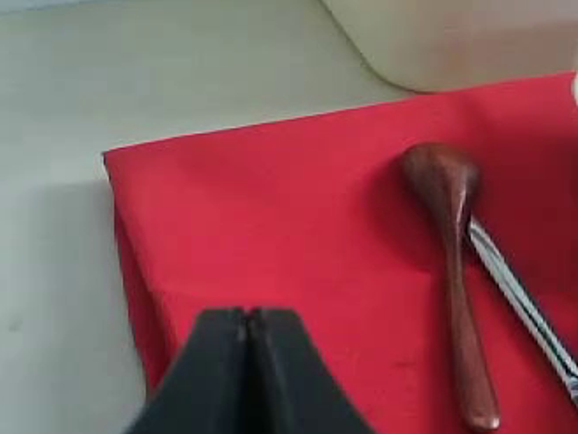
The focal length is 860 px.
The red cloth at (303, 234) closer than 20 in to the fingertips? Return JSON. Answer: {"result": true}
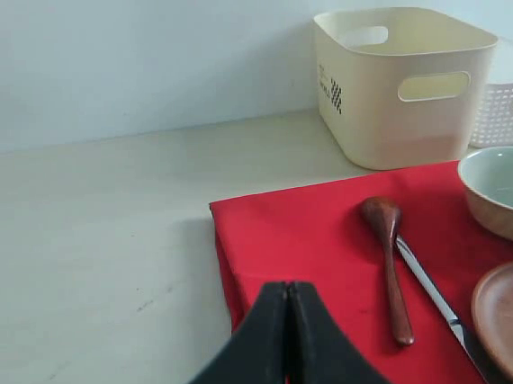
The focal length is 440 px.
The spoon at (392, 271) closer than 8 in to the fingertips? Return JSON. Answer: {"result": false}
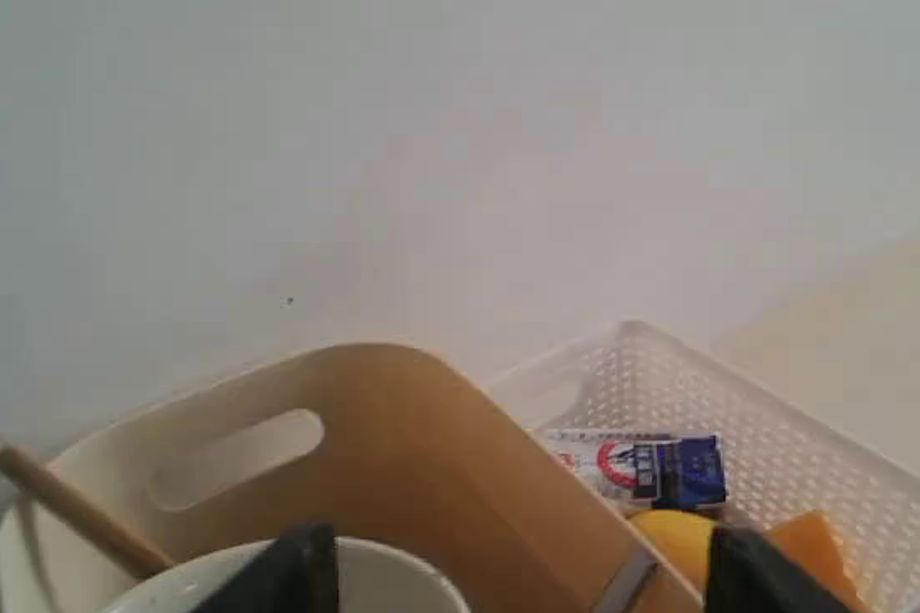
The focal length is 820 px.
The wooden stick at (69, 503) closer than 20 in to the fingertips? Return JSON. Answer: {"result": true}
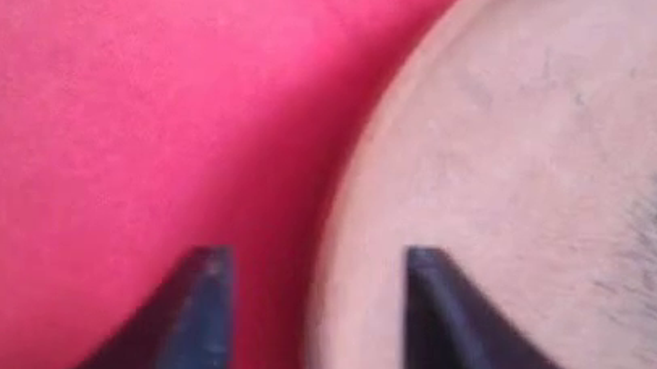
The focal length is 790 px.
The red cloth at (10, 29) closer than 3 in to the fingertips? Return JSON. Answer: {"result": true}
